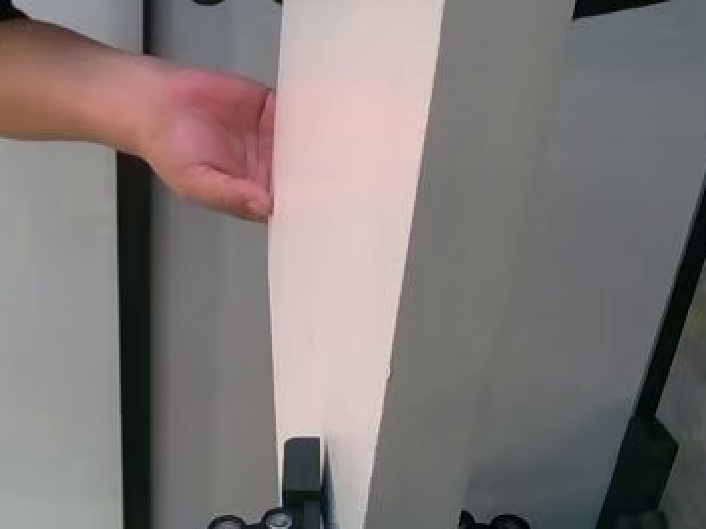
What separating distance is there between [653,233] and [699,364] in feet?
0.842

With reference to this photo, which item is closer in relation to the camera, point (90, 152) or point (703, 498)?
point (90, 152)

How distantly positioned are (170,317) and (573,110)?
0.781 meters

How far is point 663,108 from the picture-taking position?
135.2 centimetres

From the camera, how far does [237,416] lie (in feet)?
4.859

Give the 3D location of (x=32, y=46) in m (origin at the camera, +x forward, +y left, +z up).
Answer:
(0.535, 0.225, 0.153)

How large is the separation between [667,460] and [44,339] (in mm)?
1188

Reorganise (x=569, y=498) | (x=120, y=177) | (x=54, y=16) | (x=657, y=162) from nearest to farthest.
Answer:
(x=54, y=16) < (x=120, y=177) < (x=657, y=162) < (x=569, y=498)

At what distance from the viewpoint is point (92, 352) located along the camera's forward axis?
4.503 ft

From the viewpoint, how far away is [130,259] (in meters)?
1.298

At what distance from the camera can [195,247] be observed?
132.6 cm

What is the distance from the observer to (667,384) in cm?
156.6

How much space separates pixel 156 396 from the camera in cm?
143.7

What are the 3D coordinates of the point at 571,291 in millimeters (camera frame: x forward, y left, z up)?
(1481, -407, -50)

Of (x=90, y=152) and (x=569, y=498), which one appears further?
(x=569, y=498)

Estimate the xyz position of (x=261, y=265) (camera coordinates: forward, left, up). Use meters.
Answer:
(1.353, 0.160, -0.002)

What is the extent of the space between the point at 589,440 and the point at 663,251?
42.9 centimetres

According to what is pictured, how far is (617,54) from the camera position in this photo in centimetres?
129.9

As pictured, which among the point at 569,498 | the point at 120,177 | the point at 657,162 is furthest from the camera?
the point at 569,498

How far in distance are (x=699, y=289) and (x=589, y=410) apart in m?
0.325

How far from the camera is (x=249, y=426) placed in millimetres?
1494

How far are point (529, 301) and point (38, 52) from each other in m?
1.114

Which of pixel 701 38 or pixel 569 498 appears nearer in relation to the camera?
pixel 701 38
